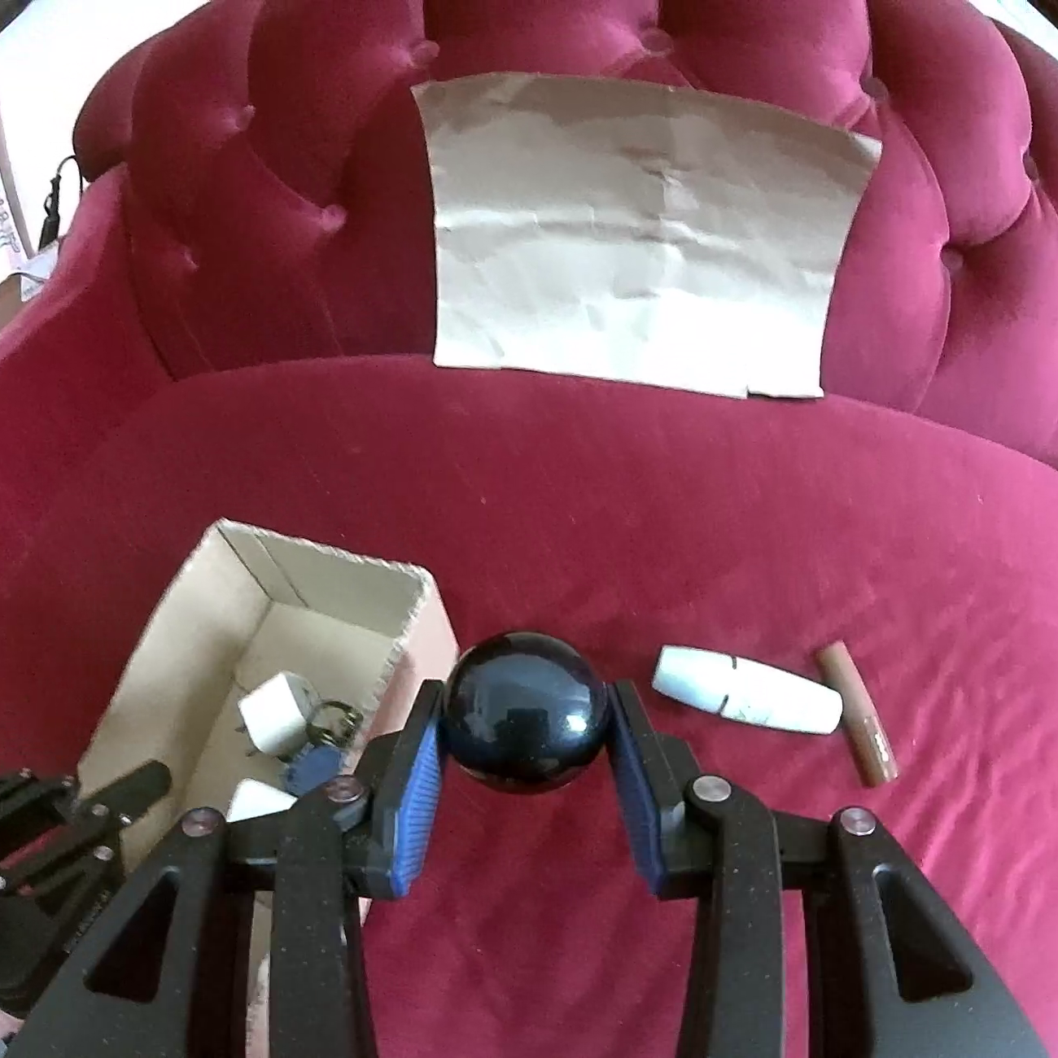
If the box drawn around the glossy black ball is expanded until it covers the white tube too, which vertical edge of the box stays where it was, the left or right one?
a: left b: right
a
If one arm comes in from the left edge of the photo and another from the right, which arm is farther from the white tube, right or left?
a: left b: right
a
